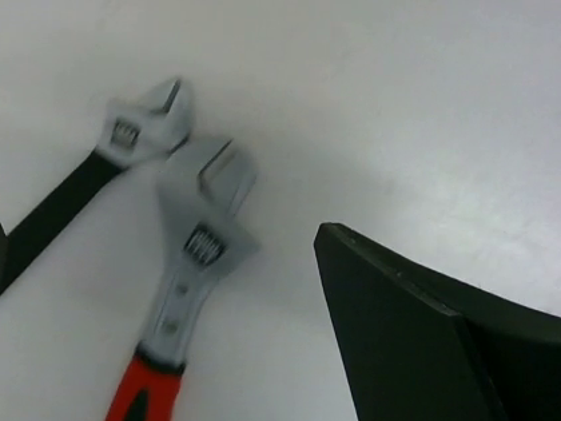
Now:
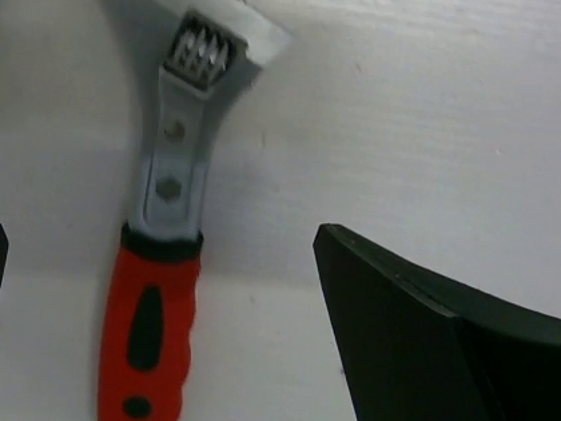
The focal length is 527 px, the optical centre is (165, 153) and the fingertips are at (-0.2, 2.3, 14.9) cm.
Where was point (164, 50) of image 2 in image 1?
[184, 239]
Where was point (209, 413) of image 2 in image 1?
out of view
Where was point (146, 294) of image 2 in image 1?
[139, 395]
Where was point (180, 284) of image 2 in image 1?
[164, 395]
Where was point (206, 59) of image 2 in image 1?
[206, 249]
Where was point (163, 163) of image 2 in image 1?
[170, 309]
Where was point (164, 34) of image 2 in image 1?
[186, 231]
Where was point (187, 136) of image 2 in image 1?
[188, 294]
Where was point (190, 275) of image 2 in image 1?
[171, 391]
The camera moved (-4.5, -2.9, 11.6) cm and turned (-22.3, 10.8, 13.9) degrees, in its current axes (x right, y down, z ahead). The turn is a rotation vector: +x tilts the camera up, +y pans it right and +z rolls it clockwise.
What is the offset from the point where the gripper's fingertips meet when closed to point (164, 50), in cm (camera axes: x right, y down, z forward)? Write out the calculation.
In image 1: (184, 239)
Lens distortion: small
With the camera's turn undone = (184, 239) rotated by (22.3, -10.8, -13.9) degrees = (78, 37)
Shift in x = 78 - 164 = -86 px
Pixels from centre = 78 - 165 = -87 px
Depth = (focal length * move right - pixels from centre * move ahead) / shift = (527 * (-4.5) - (-87) * 11.6) / (-86) = (-2371.5 - (-1009.2)) / (-86) = -1362.3 / (-86) = 15.8 cm
Right of the camera = (x - centre x) * depth / focal length = (164 - 165) * 15.8 / 527 = 0.0 cm
Down from the camera = (y - centre y) * depth / focal length = (50 - 153) * 15.8 / 527 = -3.1 cm
Offset = (right, down, depth) - fingertips = (0.0, -3.1, 15.8) - (-0.2, 2.3, 14.9) = (0.2, -5.4, 0.9) cm
Between the fingers? no
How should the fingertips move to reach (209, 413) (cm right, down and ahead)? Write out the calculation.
In image 1: out of view, so can't triangulate
Depth ~ 22.9 cm
Right of the camera = (x - centre x) * depth / focal length = (209 - 165) * 22.9 / 527 = 1.9 cm
Down from the camera = (y - centre y) * depth / focal length = (413 - 153) * 22.9 / 527 = 11.3 cm
Offset = (right, down, depth) - fingertips = (1.9, 11.3, 22.9) - (-0.2, 2.3, 14.9) = (2.1, 9.0, 8.0) cm
Between the fingers? no
